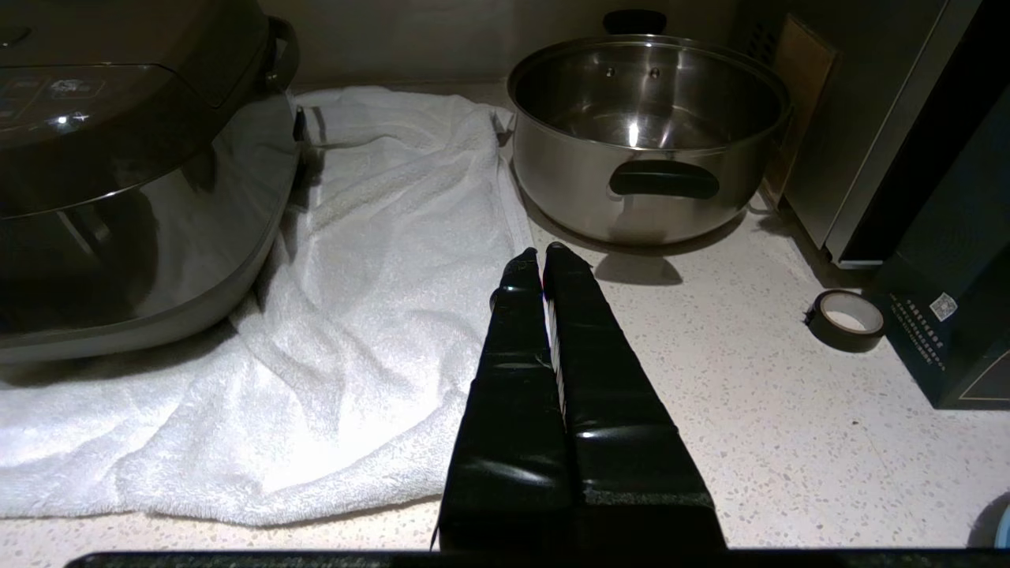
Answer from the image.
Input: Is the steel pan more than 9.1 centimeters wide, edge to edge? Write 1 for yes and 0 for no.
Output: 1
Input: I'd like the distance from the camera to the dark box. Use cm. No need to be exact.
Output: 34 centimeters.
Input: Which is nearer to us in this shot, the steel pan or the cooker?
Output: The cooker.
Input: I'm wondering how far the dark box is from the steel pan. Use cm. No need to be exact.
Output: 33 centimeters.
